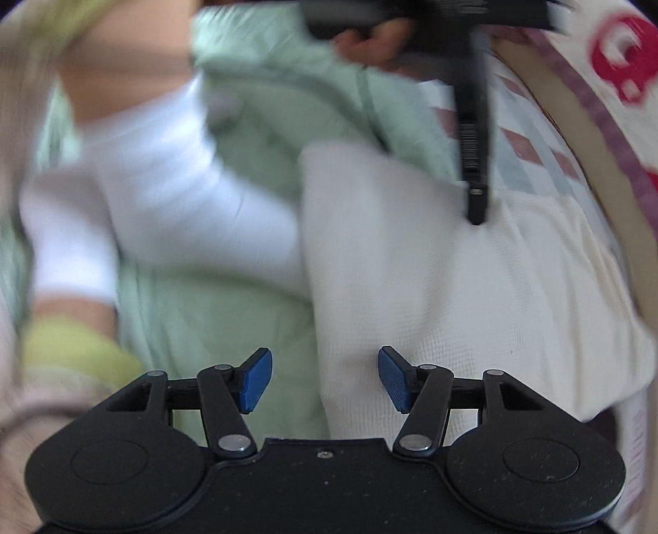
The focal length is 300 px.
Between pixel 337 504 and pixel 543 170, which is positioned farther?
pixel 543 170

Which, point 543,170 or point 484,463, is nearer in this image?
point 484,463

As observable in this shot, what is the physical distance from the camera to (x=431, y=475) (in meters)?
0.05

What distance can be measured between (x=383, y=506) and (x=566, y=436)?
45mm

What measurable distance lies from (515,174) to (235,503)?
18.79 inches

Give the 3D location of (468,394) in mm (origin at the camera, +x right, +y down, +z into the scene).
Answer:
(47, 35, 87)

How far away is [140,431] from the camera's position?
0.172 ft

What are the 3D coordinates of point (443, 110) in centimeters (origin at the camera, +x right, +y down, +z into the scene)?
(18.2, -27.0, 38.6)

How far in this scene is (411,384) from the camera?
0.10 meters

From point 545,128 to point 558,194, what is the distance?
213mm

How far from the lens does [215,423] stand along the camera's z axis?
6.3 cm

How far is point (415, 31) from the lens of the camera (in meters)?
0.12

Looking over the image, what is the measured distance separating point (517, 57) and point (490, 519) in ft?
3.13

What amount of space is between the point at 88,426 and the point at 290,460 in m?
0.05

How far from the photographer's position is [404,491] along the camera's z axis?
0.142 feet

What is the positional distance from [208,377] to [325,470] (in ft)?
0.18

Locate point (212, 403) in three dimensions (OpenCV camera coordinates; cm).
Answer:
(-3.0, 3.1, 7.3)

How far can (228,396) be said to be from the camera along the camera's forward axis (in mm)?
79

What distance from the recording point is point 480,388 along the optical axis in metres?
0.09

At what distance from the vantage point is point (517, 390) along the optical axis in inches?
3.05
